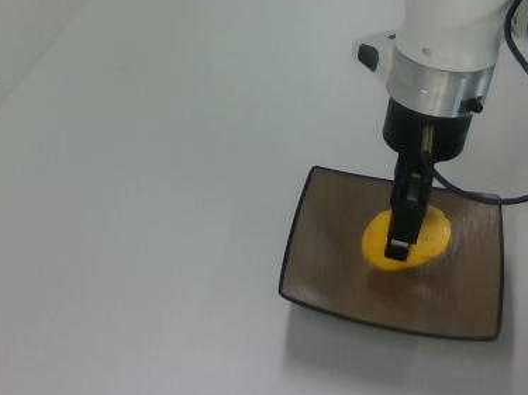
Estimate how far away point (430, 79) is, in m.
0.738
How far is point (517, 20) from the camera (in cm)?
73.0
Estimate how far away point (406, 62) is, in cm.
75.1
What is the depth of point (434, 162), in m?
0.787
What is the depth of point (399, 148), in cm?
79.6
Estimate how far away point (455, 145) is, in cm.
78.3
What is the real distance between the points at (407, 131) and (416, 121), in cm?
1.5
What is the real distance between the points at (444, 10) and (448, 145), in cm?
14.0
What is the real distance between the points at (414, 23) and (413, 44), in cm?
1.9
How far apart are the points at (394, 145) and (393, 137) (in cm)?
0.8
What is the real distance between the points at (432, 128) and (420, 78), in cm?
5.7
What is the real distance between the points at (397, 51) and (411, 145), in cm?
9.0
